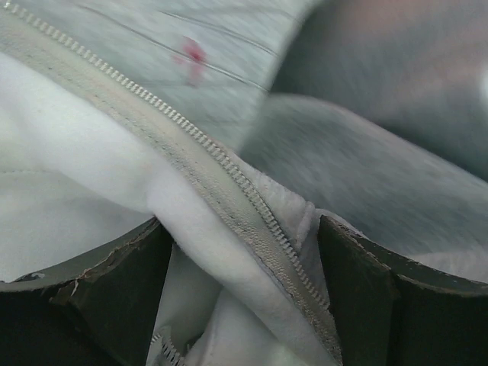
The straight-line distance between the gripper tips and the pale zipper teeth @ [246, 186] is 1.7 in.
